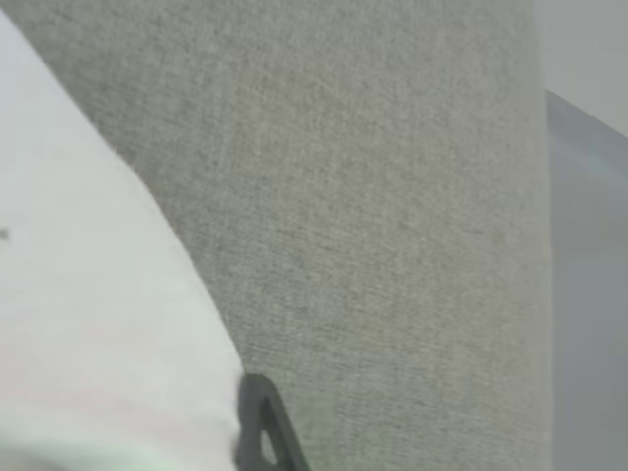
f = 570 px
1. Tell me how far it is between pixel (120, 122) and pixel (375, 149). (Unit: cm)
In the real scene, pixel (120, 122) and pixel (375, 149) are separated by 7.7 centimetres, point to point.
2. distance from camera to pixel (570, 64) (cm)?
Looking through the camera, pixel (570, 64) is about 67.7 centimetres away.
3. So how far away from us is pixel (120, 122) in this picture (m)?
Pixel (120, 122) lies at roughly 0.124 metres from the camera.
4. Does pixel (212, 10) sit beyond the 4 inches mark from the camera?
Yes
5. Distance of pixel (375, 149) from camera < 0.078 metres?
No
